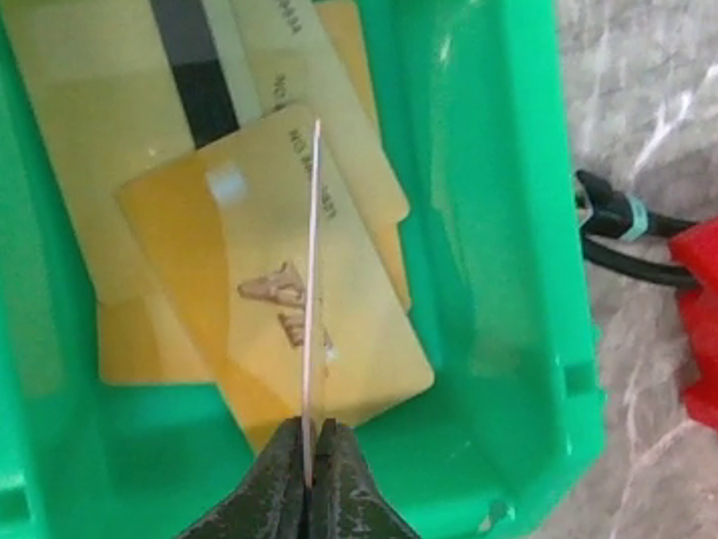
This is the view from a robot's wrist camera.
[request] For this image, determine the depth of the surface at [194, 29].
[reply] 9 in
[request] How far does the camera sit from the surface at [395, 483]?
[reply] 8 in
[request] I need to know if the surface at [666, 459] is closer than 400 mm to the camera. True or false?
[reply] True
